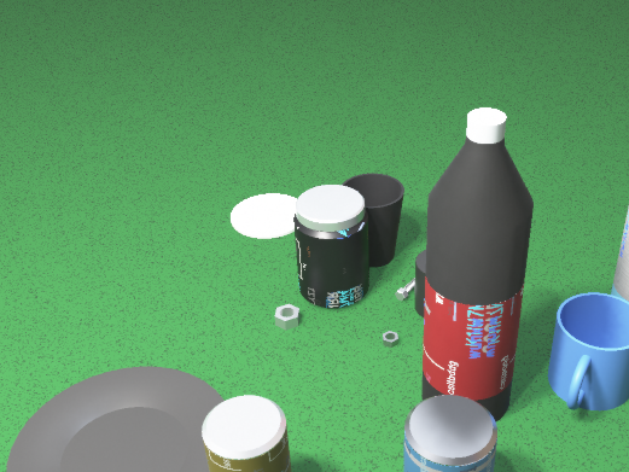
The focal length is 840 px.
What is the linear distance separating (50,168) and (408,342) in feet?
2.084

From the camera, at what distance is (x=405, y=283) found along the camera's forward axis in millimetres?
982

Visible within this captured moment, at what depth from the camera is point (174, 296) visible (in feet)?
3.235

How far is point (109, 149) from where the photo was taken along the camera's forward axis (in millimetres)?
1286

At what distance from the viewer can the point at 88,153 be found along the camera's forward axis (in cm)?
127.6

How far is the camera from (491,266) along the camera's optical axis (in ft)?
2.232

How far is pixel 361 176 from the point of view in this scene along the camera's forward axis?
3.301 ft

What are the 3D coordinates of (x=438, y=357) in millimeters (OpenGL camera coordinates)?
(114, -112, -760)

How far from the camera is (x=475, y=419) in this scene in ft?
2.165

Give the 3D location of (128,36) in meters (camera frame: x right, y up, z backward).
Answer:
(-0.359, 0.385, -1.651)

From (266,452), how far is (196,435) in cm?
18.2

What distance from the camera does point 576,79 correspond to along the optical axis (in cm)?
140.9

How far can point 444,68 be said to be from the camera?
1468 millimetres

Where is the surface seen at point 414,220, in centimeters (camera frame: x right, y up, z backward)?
(13.1, 2.1, -108.8)
